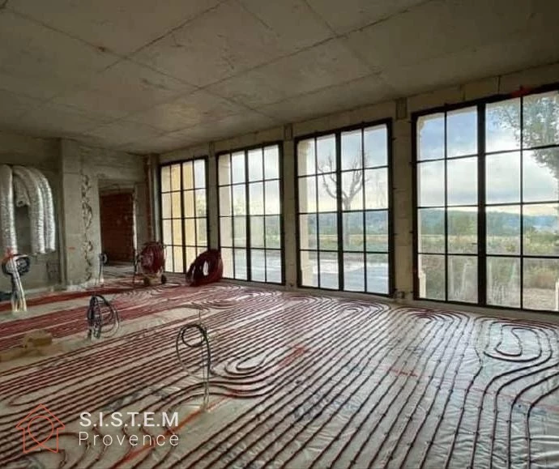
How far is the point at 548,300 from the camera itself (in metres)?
4.12

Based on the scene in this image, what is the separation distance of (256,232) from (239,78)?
3255mm

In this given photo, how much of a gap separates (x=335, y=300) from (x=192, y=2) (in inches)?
166

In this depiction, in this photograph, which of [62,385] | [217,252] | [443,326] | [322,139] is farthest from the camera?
[217,252]

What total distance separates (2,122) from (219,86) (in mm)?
4006

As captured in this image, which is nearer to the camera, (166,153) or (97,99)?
(97,99)

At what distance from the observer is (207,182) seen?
24.4 feet

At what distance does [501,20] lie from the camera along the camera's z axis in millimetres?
3018

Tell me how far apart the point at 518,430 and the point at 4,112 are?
6.96 meters

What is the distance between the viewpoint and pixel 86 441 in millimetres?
1987

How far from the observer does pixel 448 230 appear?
15.5 feet

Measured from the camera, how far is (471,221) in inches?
180

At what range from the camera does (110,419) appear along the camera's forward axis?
219 centimetres

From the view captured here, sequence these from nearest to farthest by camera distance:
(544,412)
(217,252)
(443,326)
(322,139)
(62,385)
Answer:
(544,412) < (62,385) < (443,326) < (322,139) < (217,252)

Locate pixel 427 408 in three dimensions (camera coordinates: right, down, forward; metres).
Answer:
(0.98, 1.15, 2.26)

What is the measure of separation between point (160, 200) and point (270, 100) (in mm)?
4706

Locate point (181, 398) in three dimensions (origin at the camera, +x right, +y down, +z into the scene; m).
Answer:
(-0.70, 1.17, 2.44)

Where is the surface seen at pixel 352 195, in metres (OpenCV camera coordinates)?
(1.18, -0.63, 5.54)

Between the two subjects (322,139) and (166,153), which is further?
(166,153)

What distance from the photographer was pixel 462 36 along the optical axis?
3.26 meters

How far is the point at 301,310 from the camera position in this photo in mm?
4793

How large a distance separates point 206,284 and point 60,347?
3.55 m

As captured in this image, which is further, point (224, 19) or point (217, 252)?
point (217, 252)
